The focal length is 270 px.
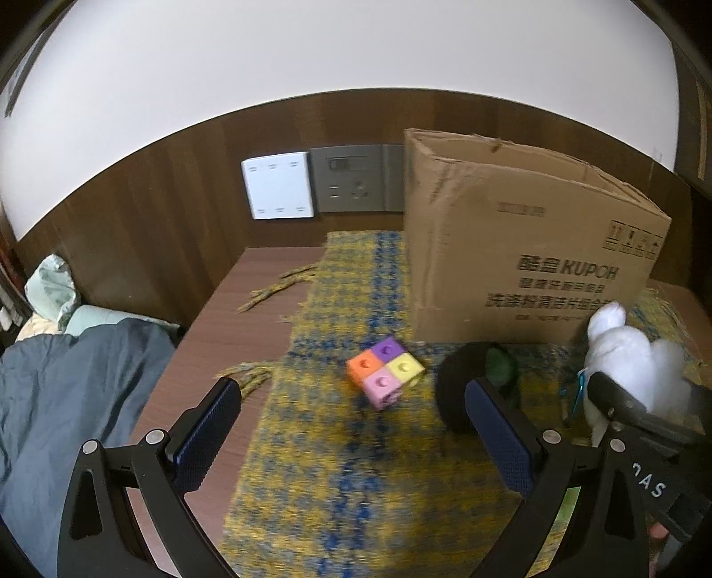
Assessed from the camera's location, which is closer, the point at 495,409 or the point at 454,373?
the point at 495,409

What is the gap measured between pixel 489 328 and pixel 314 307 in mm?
166

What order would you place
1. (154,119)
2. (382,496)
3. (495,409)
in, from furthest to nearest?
(154,119)
(382,496)
(495,409)

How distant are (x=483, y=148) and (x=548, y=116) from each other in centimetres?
11.1

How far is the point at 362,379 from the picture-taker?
0.613 ft

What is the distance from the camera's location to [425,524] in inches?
4.77

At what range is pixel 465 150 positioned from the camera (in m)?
0.23

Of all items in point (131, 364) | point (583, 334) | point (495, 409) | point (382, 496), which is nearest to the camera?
point (495, 409)

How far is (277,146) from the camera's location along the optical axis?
0.957 feet

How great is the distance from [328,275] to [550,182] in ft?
0.80

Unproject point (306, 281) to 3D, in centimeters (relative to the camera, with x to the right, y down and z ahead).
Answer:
(-5.5, -2.5, 32.4)

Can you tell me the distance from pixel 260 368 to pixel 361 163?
24.6 cm

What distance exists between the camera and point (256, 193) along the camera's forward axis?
32.5cm

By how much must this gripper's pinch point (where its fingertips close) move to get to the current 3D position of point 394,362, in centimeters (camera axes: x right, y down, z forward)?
(3.0, 0.9, 6.4)

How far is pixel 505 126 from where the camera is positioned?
0.23 metres

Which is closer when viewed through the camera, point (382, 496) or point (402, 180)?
point (382, 496)

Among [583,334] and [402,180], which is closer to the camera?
[583,334]

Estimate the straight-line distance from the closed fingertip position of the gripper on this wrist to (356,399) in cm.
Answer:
7.3

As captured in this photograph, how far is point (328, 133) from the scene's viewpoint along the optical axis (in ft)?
0.90

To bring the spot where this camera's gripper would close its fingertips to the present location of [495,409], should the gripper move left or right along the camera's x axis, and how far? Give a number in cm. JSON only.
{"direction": "right", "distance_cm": 4.9}

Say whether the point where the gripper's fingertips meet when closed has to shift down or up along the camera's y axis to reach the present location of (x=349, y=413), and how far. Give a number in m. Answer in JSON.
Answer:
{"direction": "down", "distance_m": 0.045}

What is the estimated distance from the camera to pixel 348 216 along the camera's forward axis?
0.34 m

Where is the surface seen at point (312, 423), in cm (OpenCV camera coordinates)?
(-2.9, 8.7, 18.0)

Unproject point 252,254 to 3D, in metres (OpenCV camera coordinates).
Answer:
(-0.150, -0.070, 0.387)

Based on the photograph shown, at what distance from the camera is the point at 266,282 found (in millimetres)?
329

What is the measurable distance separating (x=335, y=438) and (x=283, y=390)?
5.7cm

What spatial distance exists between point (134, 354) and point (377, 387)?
20.97 inches
